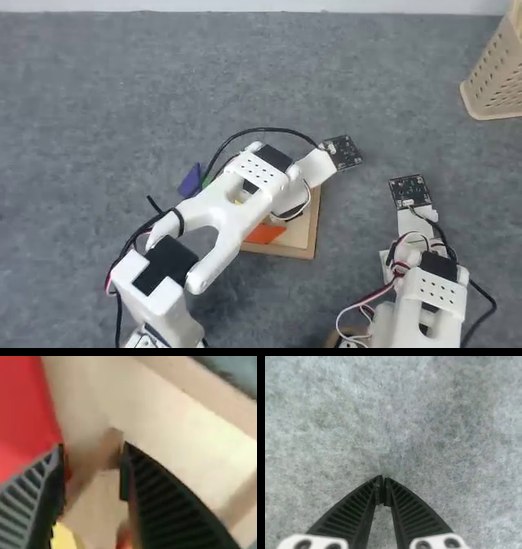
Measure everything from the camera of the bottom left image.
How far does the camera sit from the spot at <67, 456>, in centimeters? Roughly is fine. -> 13 cm.
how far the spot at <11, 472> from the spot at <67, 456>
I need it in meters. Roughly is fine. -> The distance is about 0.02 m.
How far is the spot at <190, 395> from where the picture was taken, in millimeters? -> The depth is 118 mm.
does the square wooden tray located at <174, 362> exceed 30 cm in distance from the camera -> No
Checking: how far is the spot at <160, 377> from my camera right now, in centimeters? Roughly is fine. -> I'd estimate 12 cm.
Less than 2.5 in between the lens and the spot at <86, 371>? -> No
